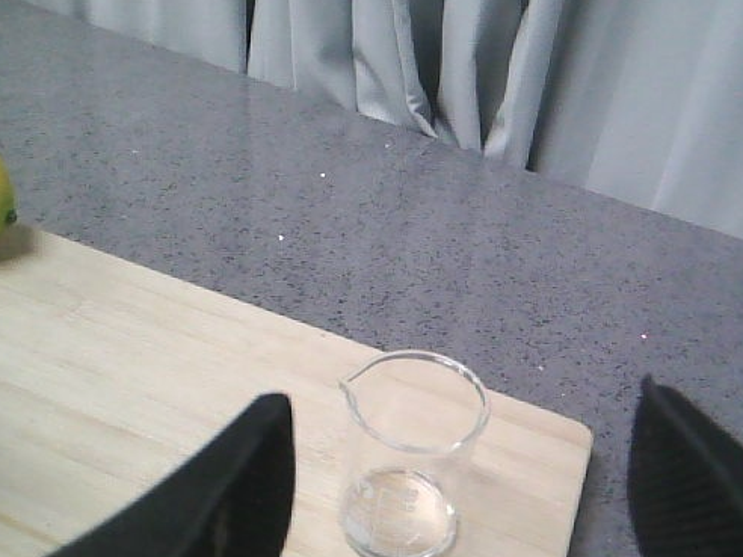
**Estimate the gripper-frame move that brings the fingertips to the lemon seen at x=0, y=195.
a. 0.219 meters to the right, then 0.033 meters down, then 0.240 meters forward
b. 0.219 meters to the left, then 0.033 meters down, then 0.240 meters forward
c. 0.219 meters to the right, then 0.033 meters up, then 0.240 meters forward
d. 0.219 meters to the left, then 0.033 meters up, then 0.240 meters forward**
b

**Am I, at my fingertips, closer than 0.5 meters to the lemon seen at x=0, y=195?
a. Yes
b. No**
a

